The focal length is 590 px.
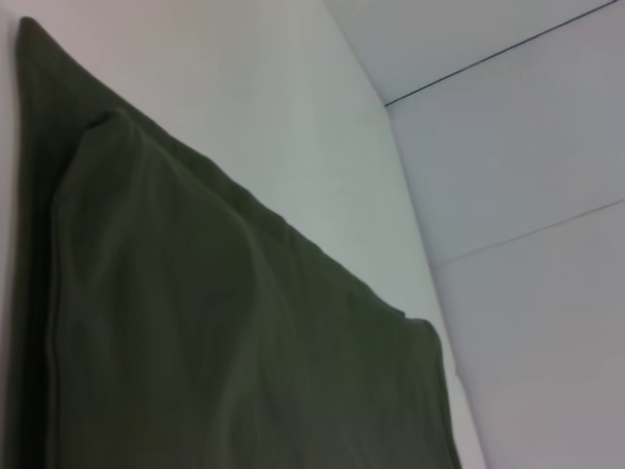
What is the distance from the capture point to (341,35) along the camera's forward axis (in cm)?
103.8

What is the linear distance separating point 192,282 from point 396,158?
86.7 centimetres

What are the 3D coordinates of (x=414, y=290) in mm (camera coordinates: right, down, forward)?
(153, 74, 834)

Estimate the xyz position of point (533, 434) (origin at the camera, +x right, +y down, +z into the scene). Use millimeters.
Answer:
(316, 272, 832)

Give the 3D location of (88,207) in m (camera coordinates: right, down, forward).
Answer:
(-0.091, -0.013, 0.250)

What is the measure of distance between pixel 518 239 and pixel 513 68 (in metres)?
0.342

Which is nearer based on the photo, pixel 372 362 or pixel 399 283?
pixel 372 362

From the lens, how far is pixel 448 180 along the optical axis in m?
1.070

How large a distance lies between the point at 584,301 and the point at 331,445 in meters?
0.620

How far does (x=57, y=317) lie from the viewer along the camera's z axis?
22.0 centimetres

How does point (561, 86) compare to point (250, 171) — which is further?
point (561, 86)

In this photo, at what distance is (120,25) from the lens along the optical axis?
0.354m

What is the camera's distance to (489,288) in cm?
95.2

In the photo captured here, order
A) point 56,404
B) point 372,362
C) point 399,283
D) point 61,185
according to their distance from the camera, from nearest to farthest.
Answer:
point 56,404 → point 61,185 → point 372,362 → point 399,283

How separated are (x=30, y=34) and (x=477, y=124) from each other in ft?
3.064

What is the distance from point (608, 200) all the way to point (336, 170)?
48.6cm

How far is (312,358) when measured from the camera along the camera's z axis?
418 millimetres

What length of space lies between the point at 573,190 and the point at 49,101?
0.874m

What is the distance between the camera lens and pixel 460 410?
2.672 feet

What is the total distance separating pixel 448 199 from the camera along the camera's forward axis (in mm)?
1054

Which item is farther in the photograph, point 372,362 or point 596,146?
point 596,146

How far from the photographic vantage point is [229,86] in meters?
0.478

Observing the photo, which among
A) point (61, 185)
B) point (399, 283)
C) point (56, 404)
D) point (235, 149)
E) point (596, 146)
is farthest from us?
point (596, 146)
